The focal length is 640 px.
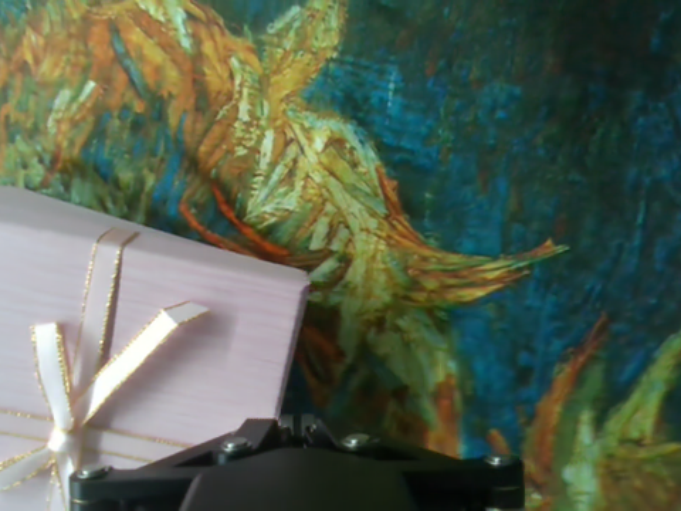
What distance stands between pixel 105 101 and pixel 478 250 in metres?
0.204

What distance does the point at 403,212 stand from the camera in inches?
11.46

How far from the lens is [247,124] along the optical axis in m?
0.309

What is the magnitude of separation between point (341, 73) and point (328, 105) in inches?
0.62

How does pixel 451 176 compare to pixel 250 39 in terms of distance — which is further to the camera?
pixel 250 39

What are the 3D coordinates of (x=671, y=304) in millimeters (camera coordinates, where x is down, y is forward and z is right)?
(20, 266, 133)

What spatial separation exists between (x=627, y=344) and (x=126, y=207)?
0.243m

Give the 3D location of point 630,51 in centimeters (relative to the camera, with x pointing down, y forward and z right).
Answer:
(-8.2, 26.5, 11.7)

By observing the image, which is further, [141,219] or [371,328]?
[141,219]

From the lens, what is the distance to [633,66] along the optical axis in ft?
0.870

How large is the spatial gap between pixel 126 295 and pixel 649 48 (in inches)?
8.89

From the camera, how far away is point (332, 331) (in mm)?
302

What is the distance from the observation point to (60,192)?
0.337m

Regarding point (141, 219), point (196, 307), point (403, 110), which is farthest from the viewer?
point (141, 219)

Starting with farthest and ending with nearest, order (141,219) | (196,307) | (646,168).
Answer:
(141,219) > (646,168) > (196,307)

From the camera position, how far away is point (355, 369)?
0.984 ft

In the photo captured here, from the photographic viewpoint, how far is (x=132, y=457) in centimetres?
23.1

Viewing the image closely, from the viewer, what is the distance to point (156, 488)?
113 millimetres

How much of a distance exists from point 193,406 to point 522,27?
0.668 ft

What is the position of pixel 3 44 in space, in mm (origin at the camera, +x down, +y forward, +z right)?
(-115, 342, -184)

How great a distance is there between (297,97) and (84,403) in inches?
6.47

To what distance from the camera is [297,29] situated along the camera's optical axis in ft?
0.985

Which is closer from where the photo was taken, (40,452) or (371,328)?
(40,452)
